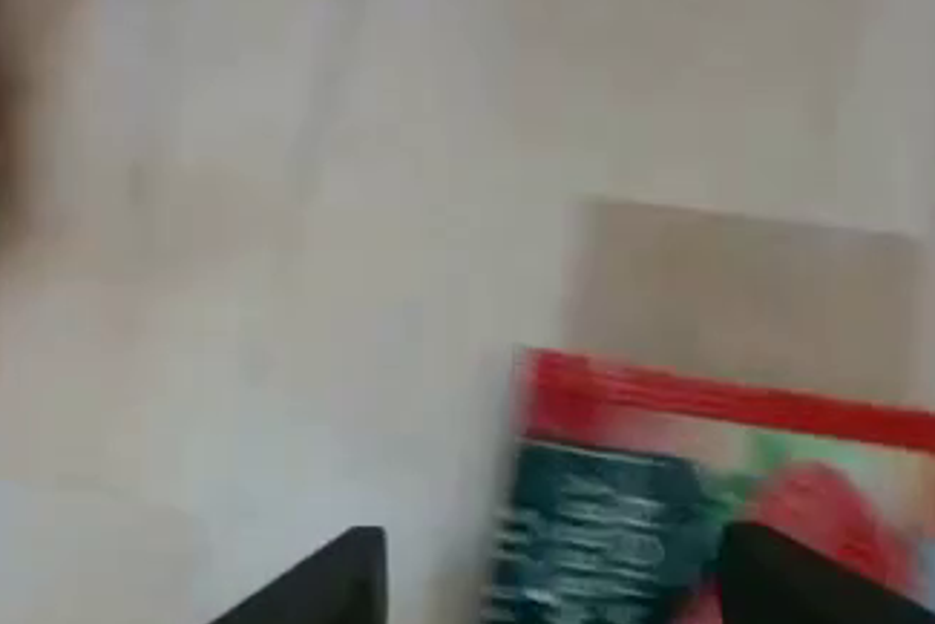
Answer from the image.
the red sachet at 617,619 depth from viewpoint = 121 mm
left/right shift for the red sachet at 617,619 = Right: 8 mm
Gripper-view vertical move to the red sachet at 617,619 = Down
